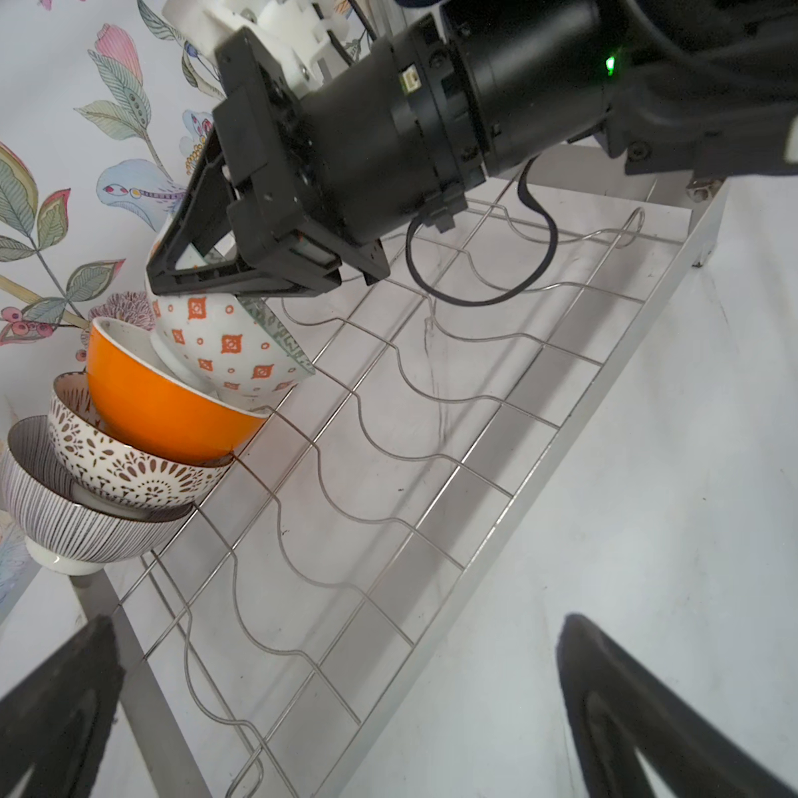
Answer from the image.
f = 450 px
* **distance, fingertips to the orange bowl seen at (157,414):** 17.8 cm
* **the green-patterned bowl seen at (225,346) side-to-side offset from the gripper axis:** 5.5 cm to the left
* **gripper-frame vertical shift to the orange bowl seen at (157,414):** 3.2 cm down
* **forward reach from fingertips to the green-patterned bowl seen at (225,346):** 15.1 cm
